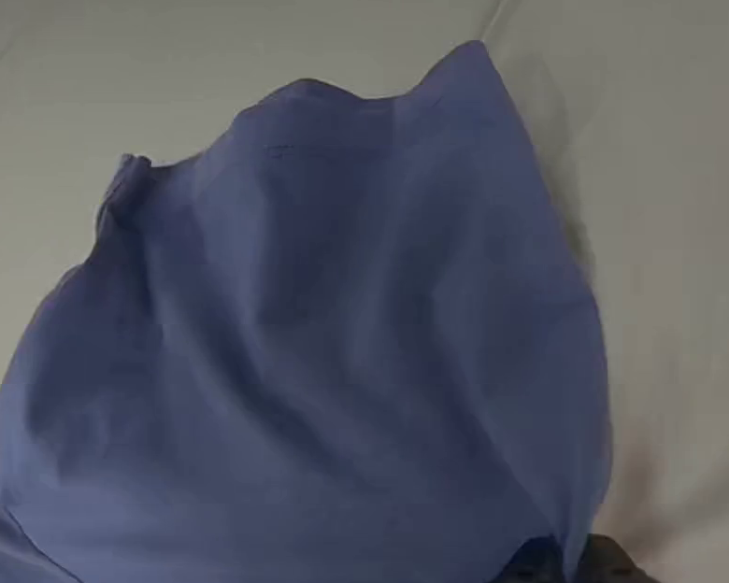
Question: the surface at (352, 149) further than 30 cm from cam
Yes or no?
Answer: no

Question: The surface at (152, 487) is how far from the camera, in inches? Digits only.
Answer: 5.8

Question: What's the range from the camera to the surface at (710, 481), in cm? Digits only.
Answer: 9.0

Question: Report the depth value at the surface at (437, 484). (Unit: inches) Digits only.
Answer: 4.8

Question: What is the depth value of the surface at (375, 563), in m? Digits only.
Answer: 0.117

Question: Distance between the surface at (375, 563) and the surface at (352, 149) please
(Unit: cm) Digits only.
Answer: 12.1

